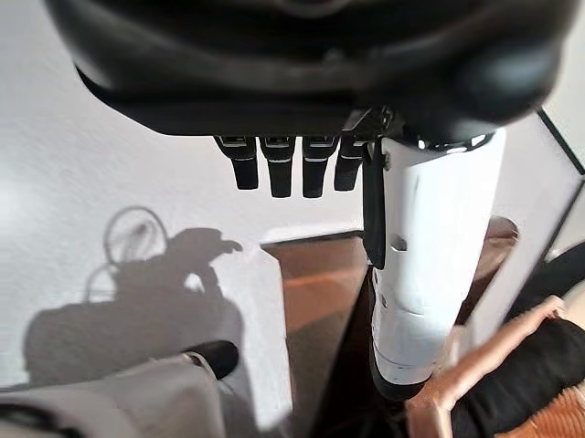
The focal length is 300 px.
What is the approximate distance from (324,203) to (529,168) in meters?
1.00

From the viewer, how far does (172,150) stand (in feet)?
1.95

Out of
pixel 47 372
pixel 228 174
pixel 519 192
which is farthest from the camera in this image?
pixel 519 192

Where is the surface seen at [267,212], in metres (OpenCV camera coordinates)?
(-0.071, -0.006, 0.641)

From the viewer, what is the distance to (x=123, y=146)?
55.8 centimetres

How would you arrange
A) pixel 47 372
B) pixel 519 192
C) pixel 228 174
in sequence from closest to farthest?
1. pixel 47 372
2. pixel 228 174
3. pixel 519 192

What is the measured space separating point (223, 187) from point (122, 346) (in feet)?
1.07

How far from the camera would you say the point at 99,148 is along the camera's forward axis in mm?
540

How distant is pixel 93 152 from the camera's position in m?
0.53

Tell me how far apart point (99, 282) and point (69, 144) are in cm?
25.0

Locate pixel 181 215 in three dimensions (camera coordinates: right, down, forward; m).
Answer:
(-0.225, 0.002, 0.565)

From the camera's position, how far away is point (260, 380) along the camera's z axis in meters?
0.54

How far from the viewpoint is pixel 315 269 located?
644 millimetres

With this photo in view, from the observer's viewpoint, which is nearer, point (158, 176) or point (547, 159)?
point (158, 176)

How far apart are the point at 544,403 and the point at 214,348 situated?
44.5 centimetres

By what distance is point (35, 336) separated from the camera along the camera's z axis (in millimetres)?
433

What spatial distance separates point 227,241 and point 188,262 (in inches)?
3.17

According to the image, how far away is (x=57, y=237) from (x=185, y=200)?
205 millimetres

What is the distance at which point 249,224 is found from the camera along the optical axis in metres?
0.62

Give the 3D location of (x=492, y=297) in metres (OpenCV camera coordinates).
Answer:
(0.567, 0.242, 0.874)

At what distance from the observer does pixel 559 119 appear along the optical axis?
1314 millimetres

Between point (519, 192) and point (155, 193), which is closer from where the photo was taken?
point (155, 193)

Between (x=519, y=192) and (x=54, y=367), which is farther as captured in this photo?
(x=519, y=192)
